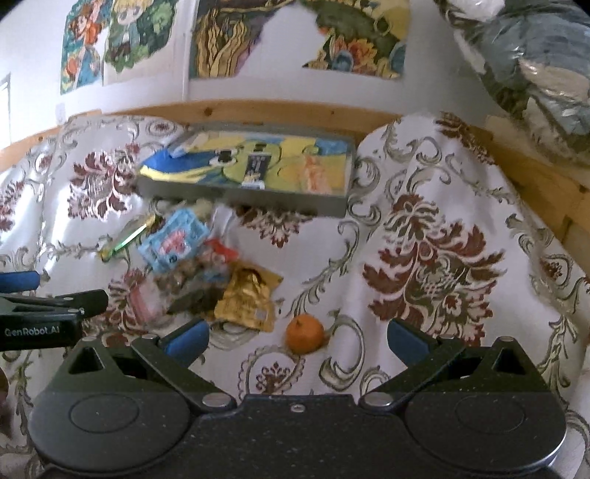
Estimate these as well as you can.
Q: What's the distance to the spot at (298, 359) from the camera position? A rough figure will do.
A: Somewhere near 23 cm.
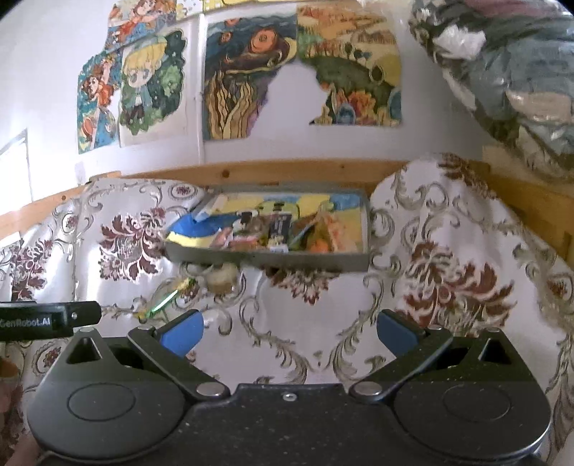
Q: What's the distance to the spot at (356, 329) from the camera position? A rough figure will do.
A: Somewhere near 33 cm.
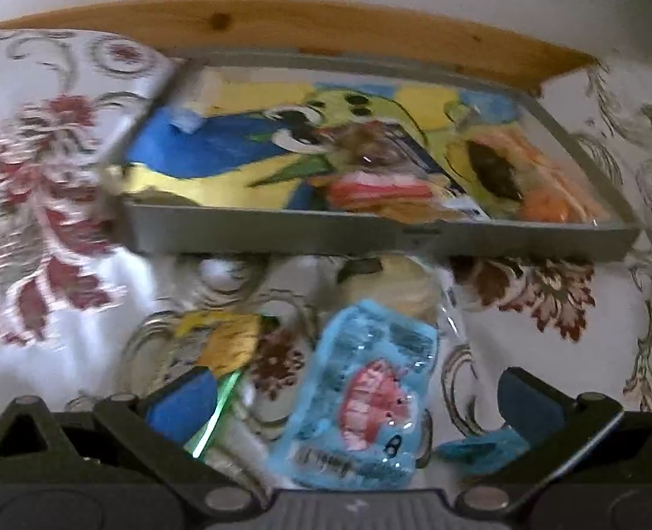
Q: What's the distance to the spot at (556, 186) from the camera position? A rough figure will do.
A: Somewhere near 29 cm.
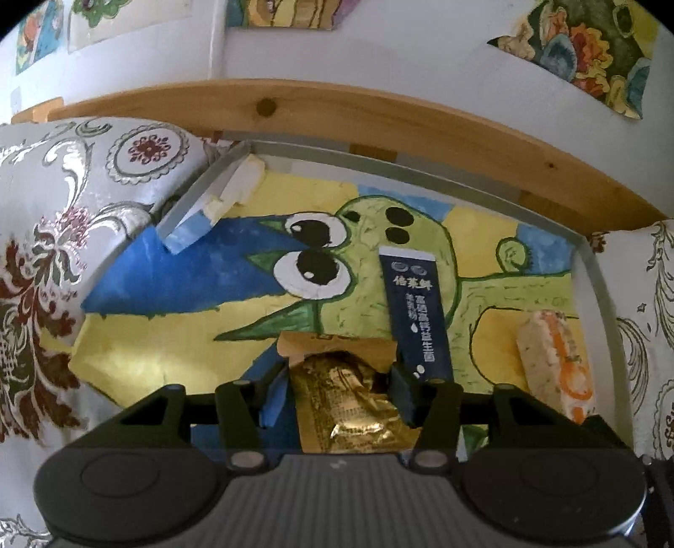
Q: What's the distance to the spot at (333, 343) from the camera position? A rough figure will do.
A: Somewhere near 15 cm.
